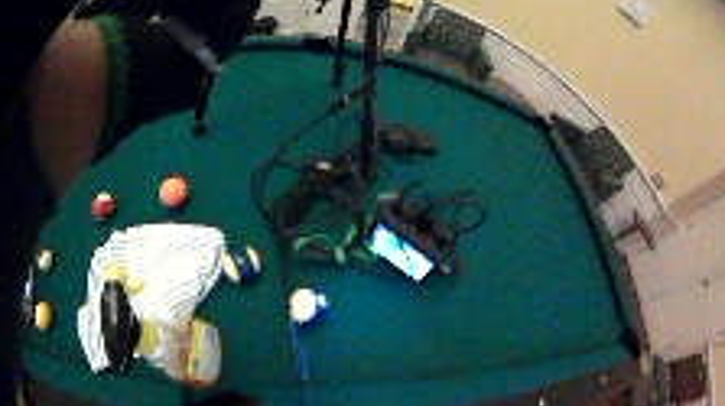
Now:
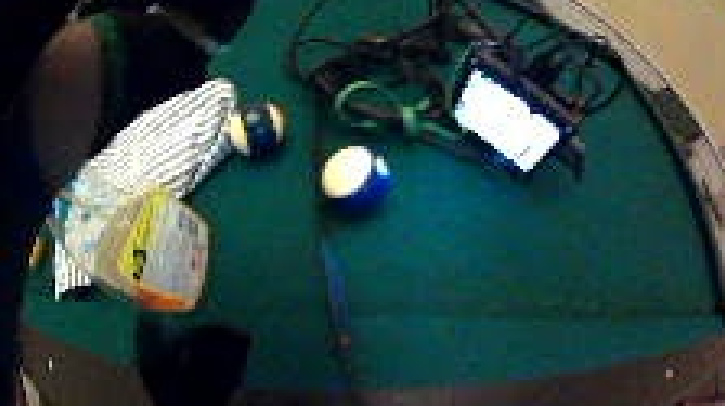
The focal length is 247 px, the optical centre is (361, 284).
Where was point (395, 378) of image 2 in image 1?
out of view
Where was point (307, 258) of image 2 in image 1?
[284, 350]
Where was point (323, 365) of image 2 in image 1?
out of view
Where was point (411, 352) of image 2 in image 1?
[350, 401]
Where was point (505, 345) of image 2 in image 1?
[405, 392]
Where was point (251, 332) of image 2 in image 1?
[254, 397]
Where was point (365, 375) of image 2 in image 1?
out of view
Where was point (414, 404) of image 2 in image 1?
out of view
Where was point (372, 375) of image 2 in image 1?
out of view
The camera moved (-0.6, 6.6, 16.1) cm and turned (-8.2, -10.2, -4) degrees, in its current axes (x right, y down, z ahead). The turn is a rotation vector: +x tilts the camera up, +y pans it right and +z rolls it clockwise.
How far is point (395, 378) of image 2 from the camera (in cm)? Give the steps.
Match in image 1: out of view, so can't triangulate
Depth ≈ 20.3 cm
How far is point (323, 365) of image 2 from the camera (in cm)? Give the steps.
Match in image 1: out of view, so can't triangulate
Depth ≈ 21.1 cm
